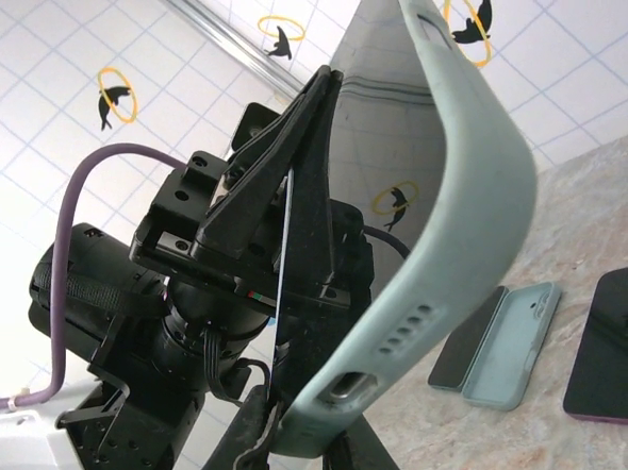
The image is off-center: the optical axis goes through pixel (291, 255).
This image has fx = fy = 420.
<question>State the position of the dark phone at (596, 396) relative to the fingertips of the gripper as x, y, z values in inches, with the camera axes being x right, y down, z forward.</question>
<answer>9.2, 2.9, 8.8</answer>
